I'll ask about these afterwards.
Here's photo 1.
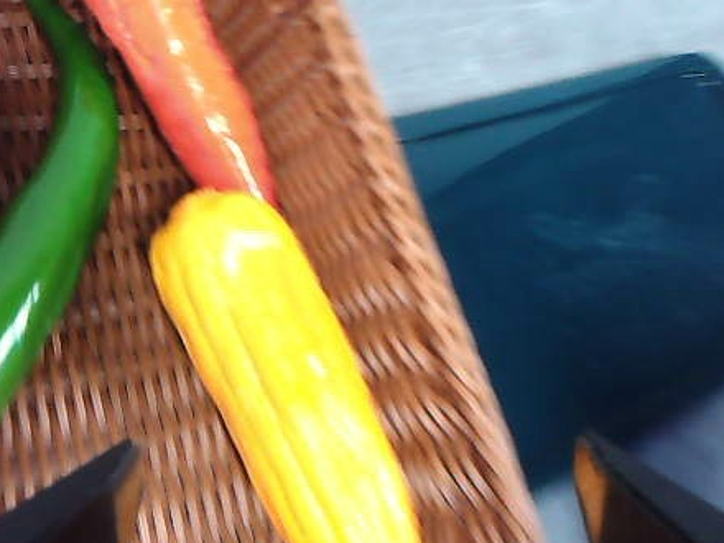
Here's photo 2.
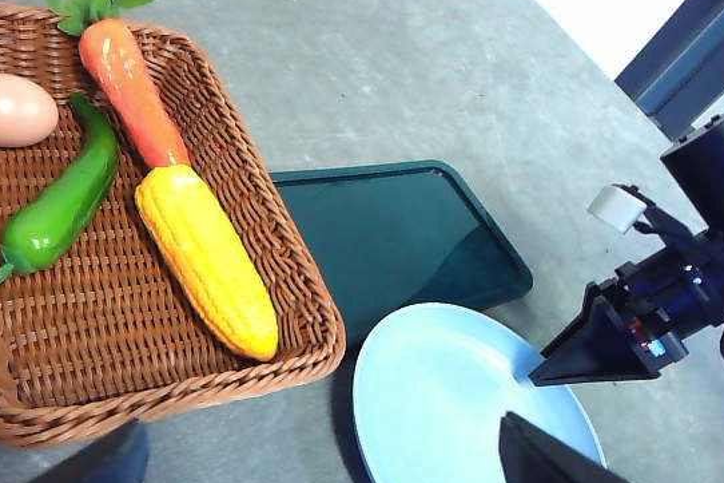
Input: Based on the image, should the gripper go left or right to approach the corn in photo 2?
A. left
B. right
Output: A.
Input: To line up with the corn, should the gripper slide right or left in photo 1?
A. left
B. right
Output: A.
